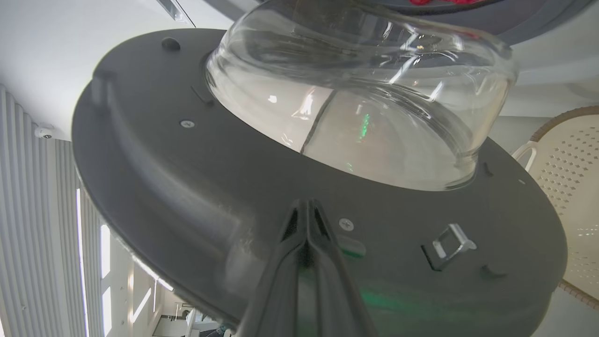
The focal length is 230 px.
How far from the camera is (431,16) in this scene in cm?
31.8

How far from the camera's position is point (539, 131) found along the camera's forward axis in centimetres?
48.1

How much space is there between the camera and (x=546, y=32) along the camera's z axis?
226 mm

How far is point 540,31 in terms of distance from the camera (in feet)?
0.76

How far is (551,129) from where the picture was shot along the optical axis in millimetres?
459

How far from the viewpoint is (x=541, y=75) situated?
28.7 cm

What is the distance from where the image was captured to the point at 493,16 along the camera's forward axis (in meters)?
0.28
